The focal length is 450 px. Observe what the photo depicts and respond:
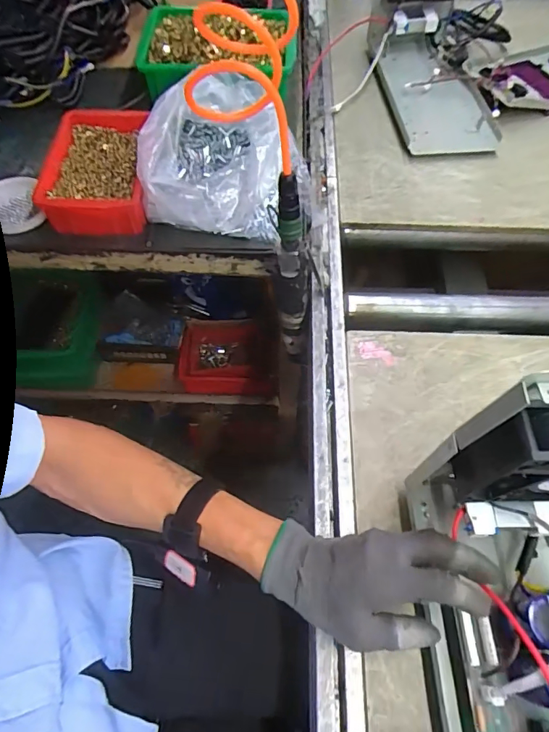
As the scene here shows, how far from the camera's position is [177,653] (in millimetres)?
459

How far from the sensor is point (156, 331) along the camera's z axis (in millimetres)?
966

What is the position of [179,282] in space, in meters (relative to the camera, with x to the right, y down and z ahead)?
(-0.198, -0.174, 0.938)

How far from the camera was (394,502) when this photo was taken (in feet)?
1.503

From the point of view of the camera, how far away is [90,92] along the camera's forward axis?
0.798 meters

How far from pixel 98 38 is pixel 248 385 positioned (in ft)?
2.116

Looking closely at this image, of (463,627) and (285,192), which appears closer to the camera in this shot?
(463,627)

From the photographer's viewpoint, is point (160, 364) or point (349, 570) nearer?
point (349, 570)

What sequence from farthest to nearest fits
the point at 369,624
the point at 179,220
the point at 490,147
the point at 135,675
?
the point at 490,147 > the point at 179,220 > the point at 135,675 > the point at 369,624

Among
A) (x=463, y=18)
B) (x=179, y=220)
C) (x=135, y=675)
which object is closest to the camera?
(x=135, y=675)

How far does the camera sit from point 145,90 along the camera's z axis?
775mm

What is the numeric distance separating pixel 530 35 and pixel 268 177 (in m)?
0.700

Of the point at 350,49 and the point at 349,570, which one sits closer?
the point at 349,570

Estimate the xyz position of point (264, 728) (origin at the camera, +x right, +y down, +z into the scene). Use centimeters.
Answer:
(-1.0, 37.0, 46.1)

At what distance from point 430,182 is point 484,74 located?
0.265 metres

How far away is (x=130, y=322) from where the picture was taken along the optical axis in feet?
3.267

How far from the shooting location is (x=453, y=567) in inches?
13.45

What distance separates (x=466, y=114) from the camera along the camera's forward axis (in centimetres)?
73.9

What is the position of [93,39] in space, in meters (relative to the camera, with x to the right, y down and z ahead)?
(-0.298, -0.535, 0.740)

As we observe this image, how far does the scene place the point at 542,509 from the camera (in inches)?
15.23

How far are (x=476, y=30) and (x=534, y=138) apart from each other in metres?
0.293

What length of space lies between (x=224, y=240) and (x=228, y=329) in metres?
0.344

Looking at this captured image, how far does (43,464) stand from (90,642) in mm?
181
